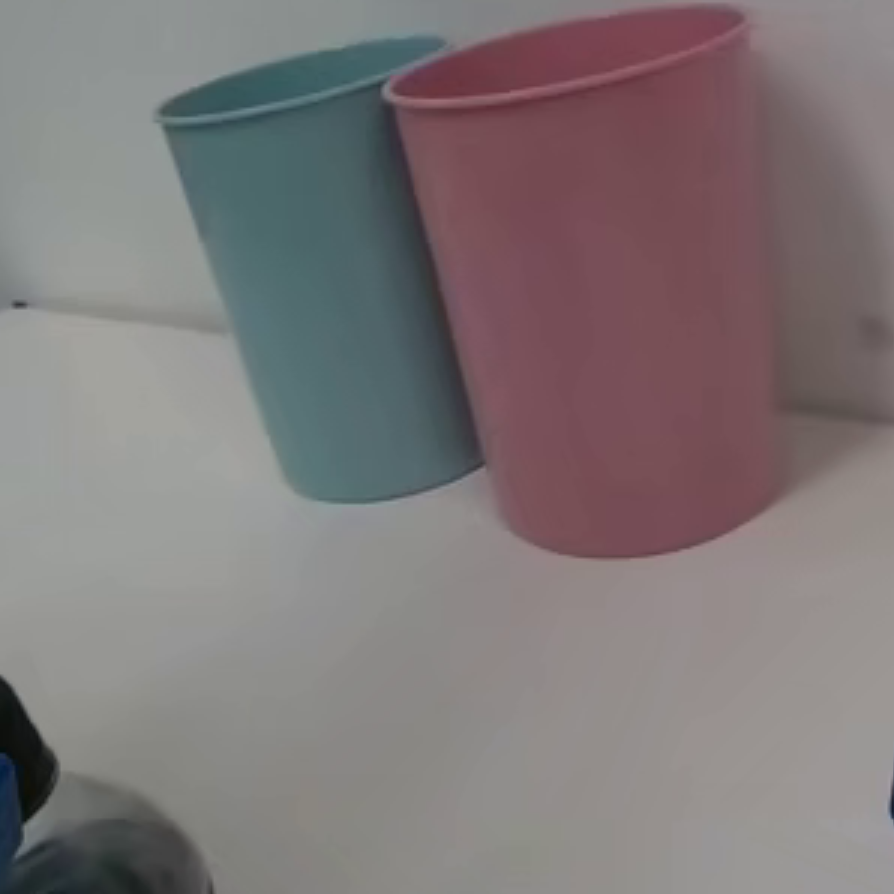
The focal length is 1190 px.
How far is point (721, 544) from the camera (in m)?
0.548
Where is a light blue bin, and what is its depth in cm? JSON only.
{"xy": [304, 205], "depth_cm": 57.6}
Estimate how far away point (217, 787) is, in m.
0.472
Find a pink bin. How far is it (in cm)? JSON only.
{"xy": [598, 244], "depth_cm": 48.3}
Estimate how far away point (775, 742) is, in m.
0.428
